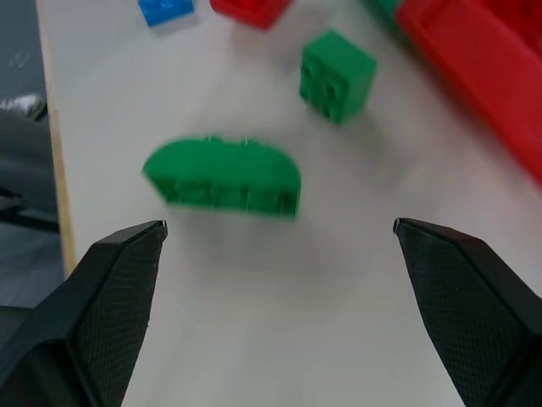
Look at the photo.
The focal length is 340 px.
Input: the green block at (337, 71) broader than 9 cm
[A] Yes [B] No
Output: B
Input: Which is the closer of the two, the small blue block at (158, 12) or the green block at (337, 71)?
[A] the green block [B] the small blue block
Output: A
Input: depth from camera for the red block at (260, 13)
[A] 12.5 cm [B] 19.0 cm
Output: B
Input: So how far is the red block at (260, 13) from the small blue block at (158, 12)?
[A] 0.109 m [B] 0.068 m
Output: B
